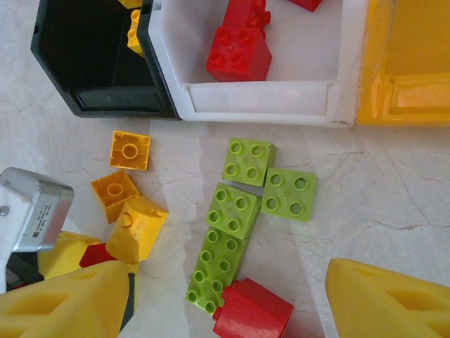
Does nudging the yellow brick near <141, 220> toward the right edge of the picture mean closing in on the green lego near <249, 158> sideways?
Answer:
Yes.
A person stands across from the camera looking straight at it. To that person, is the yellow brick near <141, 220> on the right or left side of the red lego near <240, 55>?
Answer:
Right.
